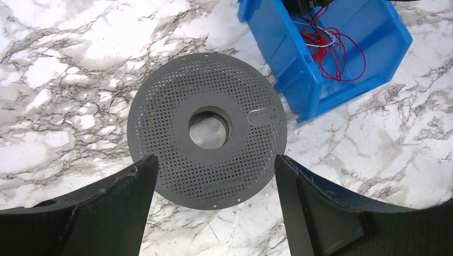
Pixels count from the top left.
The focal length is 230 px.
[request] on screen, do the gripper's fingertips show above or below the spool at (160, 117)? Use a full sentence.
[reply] In the photo, the gripper's fingertips are below the spool at (160, 117).
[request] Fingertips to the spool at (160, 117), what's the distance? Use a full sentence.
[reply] The gap between the jaw tips and the spool is about 16 centimetres.
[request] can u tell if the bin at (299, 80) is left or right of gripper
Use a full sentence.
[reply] In this image, the bin sits on the gripper's right.
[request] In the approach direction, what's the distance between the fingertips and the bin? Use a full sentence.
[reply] In the gripper's forward direction, the gap from the tips to the bin measures 16 centimetres.
